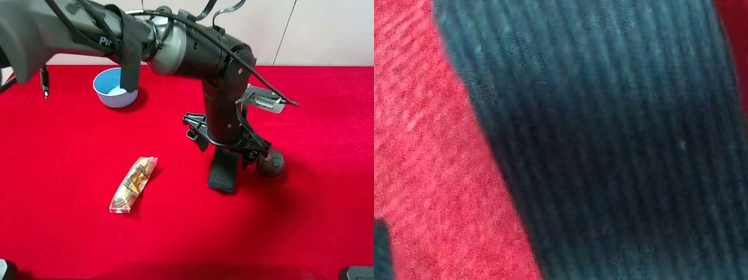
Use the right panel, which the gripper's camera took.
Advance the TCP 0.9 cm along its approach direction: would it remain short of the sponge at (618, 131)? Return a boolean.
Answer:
True
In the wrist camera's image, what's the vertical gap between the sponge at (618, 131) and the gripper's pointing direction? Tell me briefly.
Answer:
1.5 cm up.
